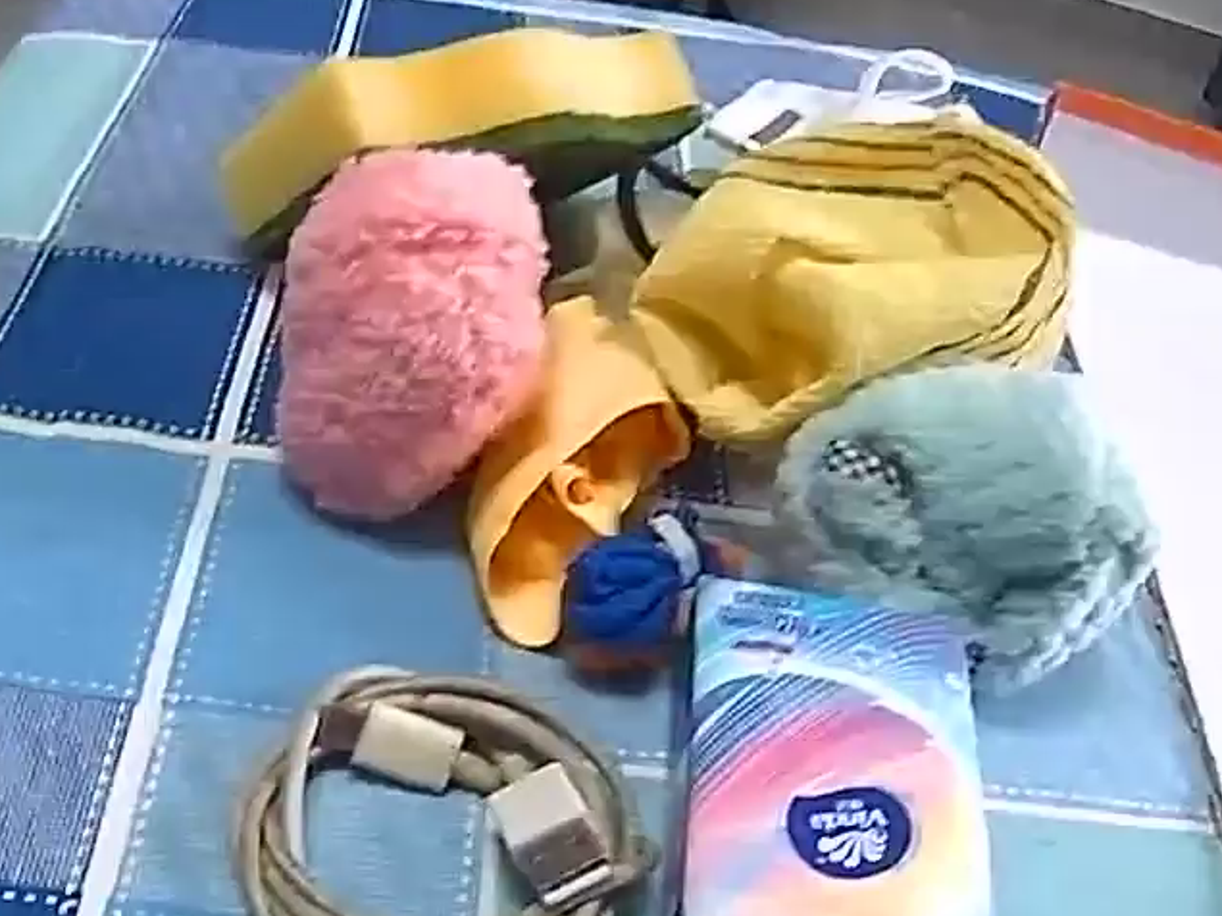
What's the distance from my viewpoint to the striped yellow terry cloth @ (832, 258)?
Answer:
270 millimetres
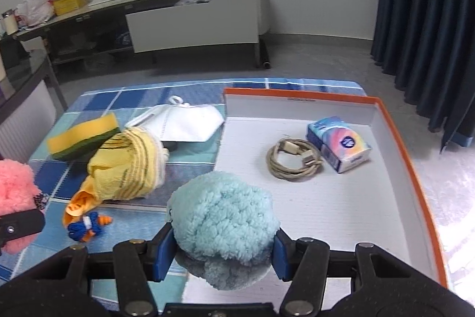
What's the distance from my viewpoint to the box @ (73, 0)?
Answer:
1255 millimetres
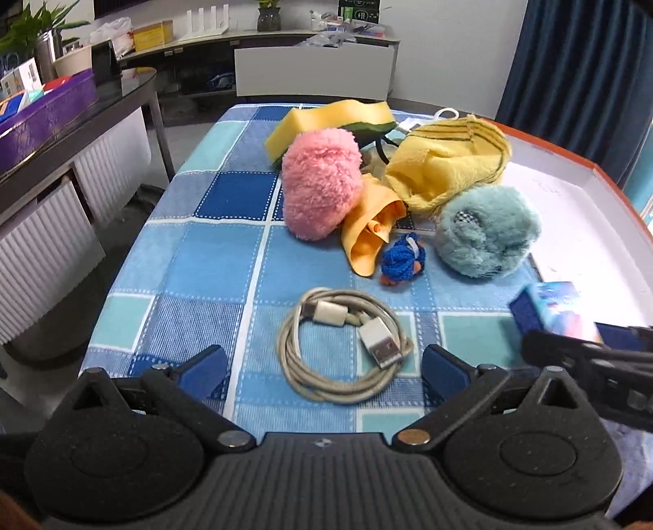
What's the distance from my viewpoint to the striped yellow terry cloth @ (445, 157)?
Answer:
183 millimetres
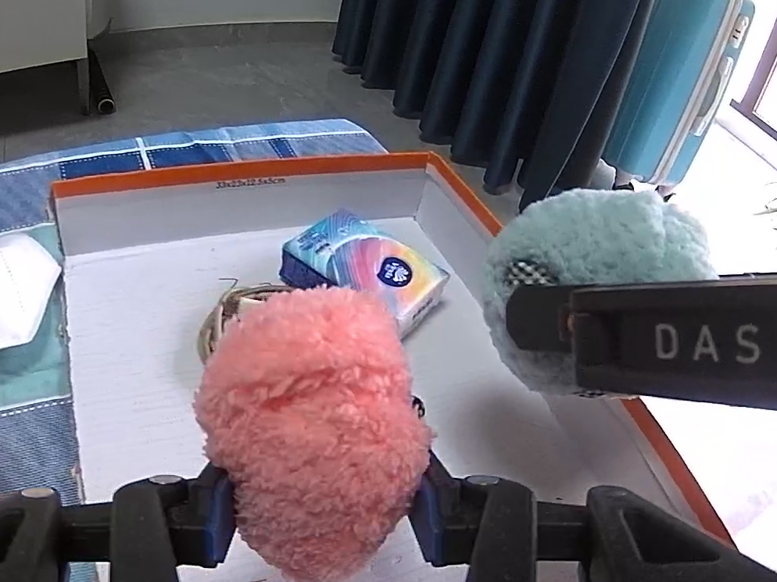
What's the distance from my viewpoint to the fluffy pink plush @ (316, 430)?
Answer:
108 millimetres
